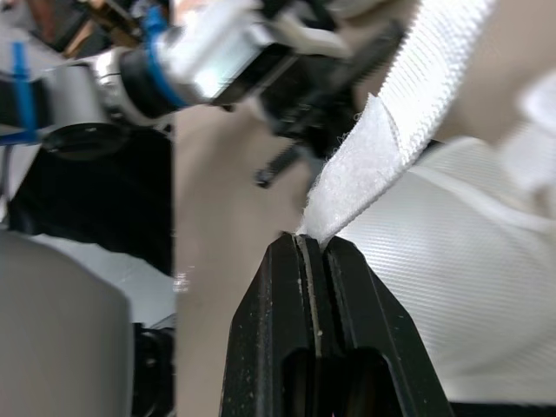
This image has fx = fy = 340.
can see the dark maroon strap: No
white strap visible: Yes
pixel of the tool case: No tool case in view
